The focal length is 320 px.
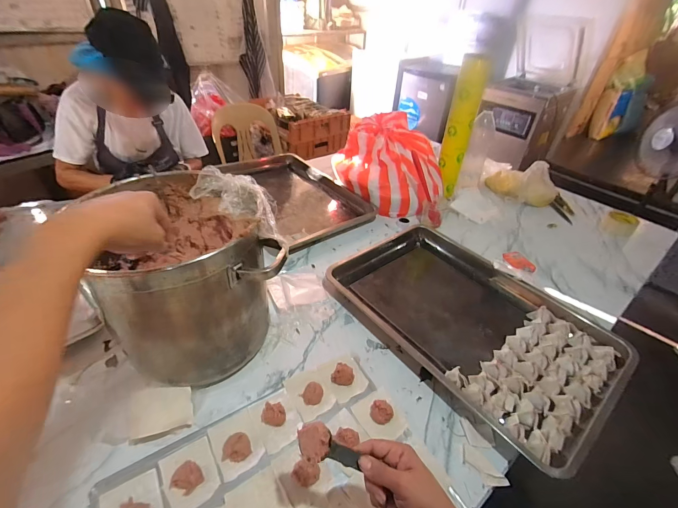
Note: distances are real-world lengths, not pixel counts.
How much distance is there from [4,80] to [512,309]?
2.678 metres

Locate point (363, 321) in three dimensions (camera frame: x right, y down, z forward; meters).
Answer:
(0.056, 0.153, 0.728)

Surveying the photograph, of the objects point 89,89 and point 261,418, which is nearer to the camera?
point 261,418

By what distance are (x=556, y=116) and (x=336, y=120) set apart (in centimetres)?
151.1

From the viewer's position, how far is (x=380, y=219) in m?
1.086

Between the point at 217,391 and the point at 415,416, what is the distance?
1.180 feet

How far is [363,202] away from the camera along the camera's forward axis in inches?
43.64

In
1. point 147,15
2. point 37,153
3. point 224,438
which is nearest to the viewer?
point 224,438

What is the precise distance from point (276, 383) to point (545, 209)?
112.1 cm

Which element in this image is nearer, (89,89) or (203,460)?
(203,460)

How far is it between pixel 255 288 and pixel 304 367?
195mm

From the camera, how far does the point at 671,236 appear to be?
3.573 feet

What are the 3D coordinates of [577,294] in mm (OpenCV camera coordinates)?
(615, 103, 820)

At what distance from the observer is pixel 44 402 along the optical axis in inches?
8.61

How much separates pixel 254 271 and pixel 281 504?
1.119 ft

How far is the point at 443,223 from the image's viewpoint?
1.107 meters

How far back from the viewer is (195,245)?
592 millimetres

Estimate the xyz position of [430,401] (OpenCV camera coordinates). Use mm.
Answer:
(171, 274, 592)

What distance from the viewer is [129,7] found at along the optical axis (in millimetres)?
2011

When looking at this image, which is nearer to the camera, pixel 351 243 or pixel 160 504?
pixel 160 504

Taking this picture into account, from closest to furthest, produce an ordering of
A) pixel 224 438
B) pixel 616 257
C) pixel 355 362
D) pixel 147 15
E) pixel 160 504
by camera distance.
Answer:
pixel 160 504 → pixel 224 438 → pixel 355 362 → pixel 616 257 → pixel 147 15

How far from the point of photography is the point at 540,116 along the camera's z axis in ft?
6.945

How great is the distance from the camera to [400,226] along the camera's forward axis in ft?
3.497
